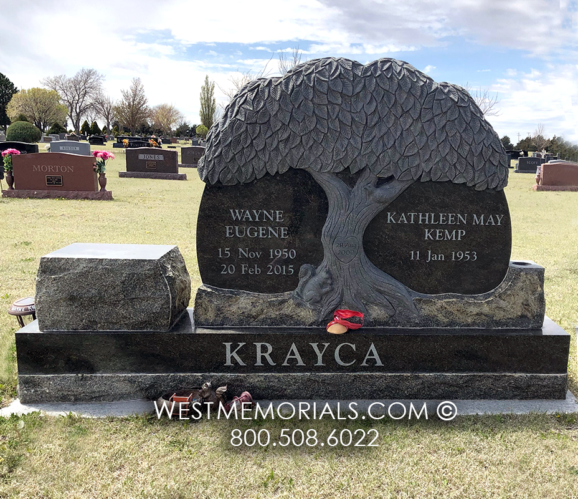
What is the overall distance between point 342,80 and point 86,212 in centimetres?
1001

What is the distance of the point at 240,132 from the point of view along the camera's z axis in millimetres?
3723

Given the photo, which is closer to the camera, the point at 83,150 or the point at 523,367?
the point at 523,367

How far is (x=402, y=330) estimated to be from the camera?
12.8 feet

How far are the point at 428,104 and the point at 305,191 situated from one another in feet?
3.68

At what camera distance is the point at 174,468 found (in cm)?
299

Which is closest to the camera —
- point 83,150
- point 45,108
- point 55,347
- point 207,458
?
point 207,458

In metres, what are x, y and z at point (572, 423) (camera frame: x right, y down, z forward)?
(2.01, 1.24, 3.53)

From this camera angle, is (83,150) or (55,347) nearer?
(55,347)

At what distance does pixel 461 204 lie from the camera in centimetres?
388

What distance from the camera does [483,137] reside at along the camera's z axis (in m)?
3.80

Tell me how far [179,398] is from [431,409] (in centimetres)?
186

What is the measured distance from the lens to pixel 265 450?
10.4 feet

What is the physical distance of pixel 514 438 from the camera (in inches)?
131

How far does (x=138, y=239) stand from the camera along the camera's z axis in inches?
358

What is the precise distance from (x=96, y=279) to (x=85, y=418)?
0.99 meters

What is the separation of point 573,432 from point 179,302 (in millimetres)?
3019

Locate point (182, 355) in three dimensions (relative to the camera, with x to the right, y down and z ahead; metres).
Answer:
(-0.82, 0.81, 3.80)

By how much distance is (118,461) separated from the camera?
3.05 meters

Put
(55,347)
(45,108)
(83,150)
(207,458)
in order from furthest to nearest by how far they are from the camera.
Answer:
(45,108), (83,150), (55,347), (207,458)

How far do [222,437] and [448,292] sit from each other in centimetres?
207

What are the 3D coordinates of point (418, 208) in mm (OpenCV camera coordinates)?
(1009, -319, 3887)

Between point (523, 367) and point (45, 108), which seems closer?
point (523, 367)
